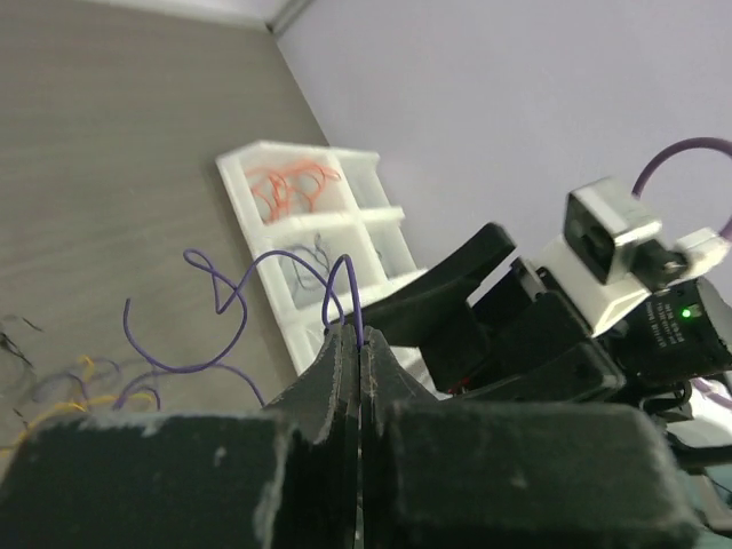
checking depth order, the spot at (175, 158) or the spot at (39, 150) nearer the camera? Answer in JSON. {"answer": "spot at (39, 150)"}
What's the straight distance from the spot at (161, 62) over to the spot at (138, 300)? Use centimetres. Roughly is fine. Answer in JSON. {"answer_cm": 36}
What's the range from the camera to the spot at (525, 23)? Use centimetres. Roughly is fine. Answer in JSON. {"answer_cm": 68}
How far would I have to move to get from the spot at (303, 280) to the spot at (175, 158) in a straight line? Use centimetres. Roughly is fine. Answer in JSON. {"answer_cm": 24}
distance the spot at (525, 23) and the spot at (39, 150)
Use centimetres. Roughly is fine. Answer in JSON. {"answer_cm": 67}
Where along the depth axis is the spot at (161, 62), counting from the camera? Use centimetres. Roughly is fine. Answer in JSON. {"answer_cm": 63}
